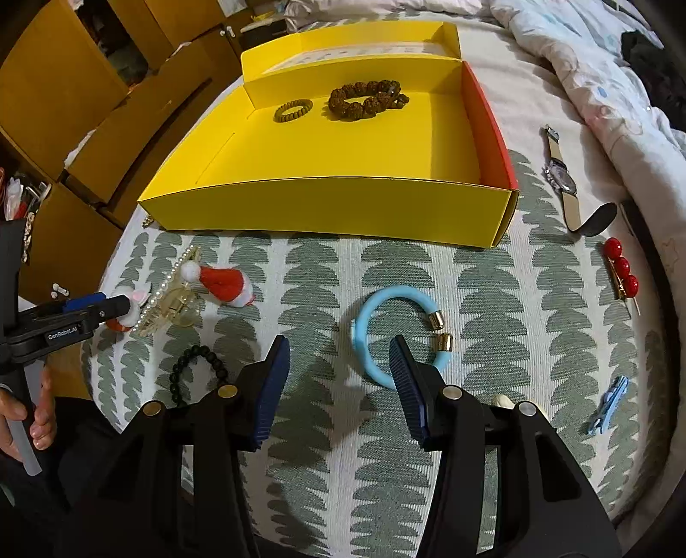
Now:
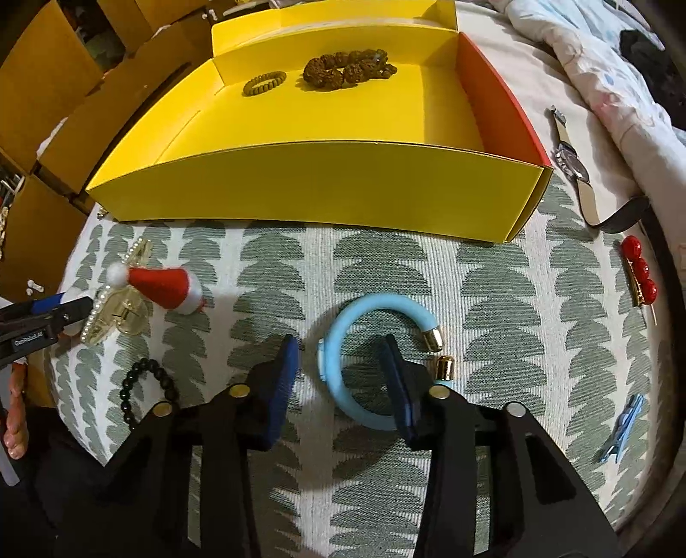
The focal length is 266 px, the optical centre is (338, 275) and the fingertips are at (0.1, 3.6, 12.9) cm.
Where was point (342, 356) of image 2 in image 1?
[368, 335]
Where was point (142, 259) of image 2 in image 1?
[194, 263]
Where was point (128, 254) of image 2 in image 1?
[181, 258]
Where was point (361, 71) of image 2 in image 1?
[378, 104]
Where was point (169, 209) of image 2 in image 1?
[217, 222]
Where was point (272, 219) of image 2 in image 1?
[312, 231]
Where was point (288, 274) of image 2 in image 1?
[326, 273]
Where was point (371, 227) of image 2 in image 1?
[389, 238]
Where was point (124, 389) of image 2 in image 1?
[174, 373]
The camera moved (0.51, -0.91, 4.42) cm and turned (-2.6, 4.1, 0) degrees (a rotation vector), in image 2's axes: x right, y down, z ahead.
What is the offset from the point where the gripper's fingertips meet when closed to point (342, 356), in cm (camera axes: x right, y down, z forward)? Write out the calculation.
In image 1: (368, 335)
Lens distortion: small
Without the rotation = (368, 335) rotated by (2.6, -4.1, 0) degrees = (349, 322)
Disparity in y = 322 - 356 = -34 px
Pixels from centre = 322 - 275 = 47 px
Depth = (focal length * move down - pixels from centre * move ahead) / disparity = (266 * (-0.91) - 47 * 4.42) / (-34) = (-242.06 - 207.74) / (-34) = -449.8 / (-34) = 13.2 cm
Right of the camera ≈ 0.2 cm
Down from the camera ≈ 4.2 cm
Offset = (right, down, depth) - fingertips = (0.2, 4.2, 13.2) - (0.1, 3.6, 12.9) = (0.1, 0.6, 0.3) cm
If I closed now, would that point be between the fingertips? yes
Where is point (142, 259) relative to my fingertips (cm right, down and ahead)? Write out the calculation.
In image 1: (194, 263)
Lens distortion: too large to triangulate
Depth ≈ 17.9 cm
Right of the camera ≈ -16.5 cm
Down from the camera ≈ -1.3 cm
Offset = (right, down, depth) - fingertips = (-16.5, -1.3, 17.9) - (0.1, 3.6, 12.9) = (-16.6, -4.9, 5.0) cm
If I closed now, would that point be between the fingertips? no
